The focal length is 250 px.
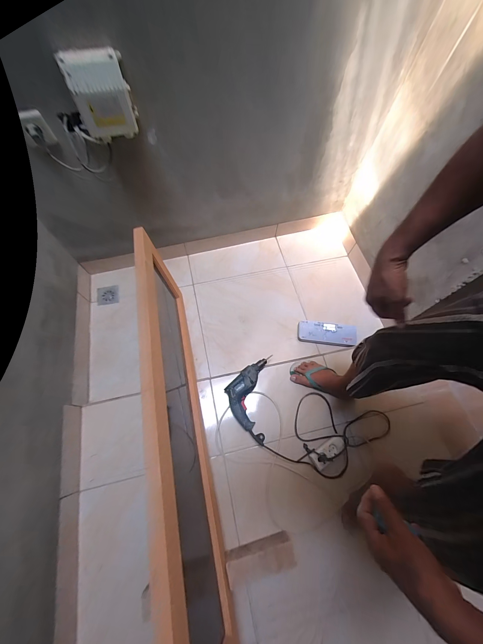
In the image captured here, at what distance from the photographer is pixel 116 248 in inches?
44.90

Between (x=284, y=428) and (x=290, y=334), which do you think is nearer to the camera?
(x=284, y=428)

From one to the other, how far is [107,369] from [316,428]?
2.966 ft

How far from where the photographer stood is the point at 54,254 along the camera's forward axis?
103.1 cm

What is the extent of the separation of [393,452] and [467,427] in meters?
0.289

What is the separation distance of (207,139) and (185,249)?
51.9 centimetres

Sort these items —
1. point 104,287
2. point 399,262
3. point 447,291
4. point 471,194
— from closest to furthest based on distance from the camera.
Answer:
point 471,194 → point 399,262 → point 447,291 → point 104,287

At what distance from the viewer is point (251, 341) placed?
1.164 meters

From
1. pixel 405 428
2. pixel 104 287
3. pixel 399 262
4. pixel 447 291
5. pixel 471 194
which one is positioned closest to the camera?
pixel 471 194

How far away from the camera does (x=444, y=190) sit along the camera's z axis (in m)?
0.354

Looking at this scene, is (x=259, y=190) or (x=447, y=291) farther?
(x=259, y=190)

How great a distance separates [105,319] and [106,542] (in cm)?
86.3

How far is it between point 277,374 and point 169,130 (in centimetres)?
97.3

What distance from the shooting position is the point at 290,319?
4.000 feet

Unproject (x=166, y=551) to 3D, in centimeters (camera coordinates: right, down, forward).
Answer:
(-14.1, 43.4, 47.2)

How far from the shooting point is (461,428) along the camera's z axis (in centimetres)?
96.5

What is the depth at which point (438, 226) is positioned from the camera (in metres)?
0.394

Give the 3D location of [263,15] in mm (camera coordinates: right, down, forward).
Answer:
(45, -642, 522)

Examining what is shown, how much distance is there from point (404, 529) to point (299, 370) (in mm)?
685

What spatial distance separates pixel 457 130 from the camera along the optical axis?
0.758 meters

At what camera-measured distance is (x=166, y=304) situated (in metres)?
1.090

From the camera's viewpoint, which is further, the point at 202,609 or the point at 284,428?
the point at 284,428

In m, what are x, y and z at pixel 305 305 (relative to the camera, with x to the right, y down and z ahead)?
(0.324, -0.083, 1.262)
